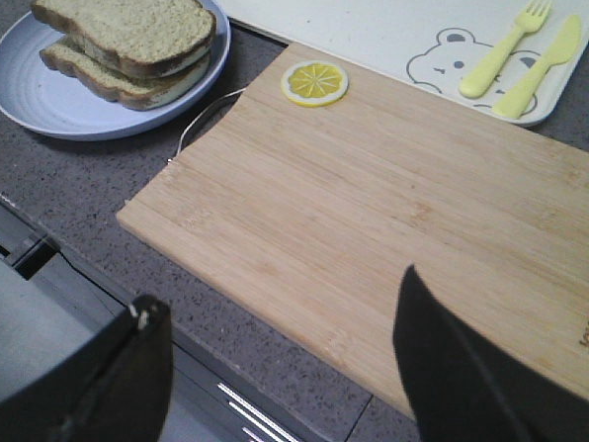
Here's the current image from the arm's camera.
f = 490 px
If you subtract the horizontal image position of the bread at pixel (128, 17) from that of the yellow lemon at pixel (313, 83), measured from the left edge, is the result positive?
Yes.
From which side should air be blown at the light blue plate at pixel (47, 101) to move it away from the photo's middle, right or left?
Right.
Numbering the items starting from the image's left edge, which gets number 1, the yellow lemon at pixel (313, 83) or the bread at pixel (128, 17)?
The bread.
